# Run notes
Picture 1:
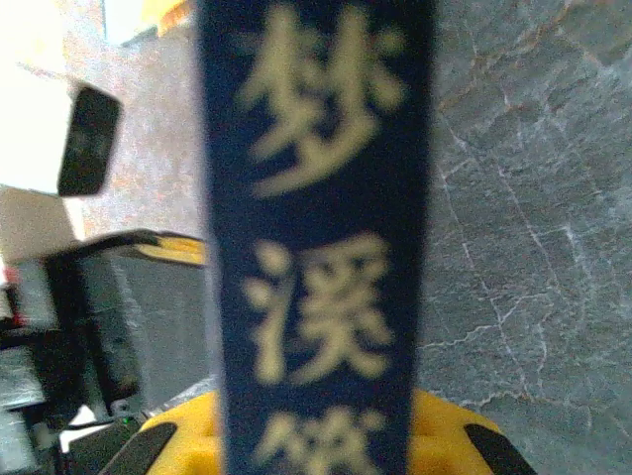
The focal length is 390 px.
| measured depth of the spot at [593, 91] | 8.4 cm |
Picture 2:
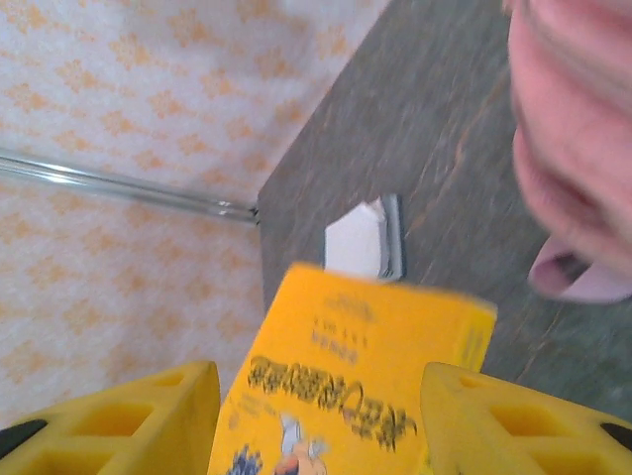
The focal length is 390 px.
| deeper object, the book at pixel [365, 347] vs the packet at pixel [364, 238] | the packet |
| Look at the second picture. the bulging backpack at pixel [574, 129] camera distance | 18.0 cm |
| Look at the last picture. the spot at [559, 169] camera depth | 19.5 cm |
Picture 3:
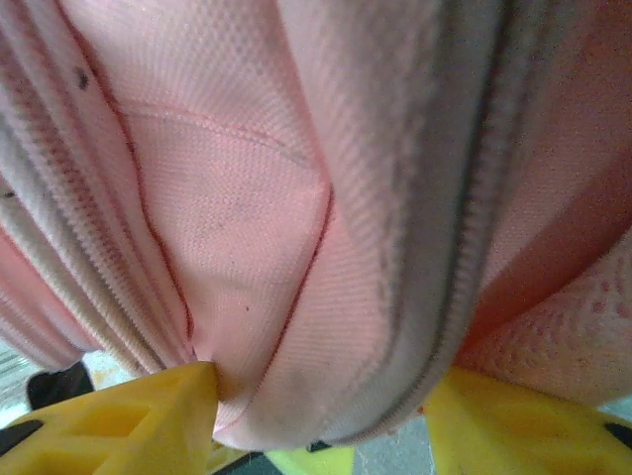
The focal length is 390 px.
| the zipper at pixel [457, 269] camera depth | 6.0 cm |
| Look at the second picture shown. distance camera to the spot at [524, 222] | 29.4 cm |
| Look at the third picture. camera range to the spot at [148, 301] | 9.6 cm |
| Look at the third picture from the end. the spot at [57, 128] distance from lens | 13.8 cm |
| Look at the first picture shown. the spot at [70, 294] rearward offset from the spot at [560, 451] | 4.2 cm |
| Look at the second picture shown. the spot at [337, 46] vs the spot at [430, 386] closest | the spot at [430, 386] |
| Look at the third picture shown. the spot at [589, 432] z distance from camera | 6.1 cm |
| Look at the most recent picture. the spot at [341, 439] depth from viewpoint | 9.2 cm |
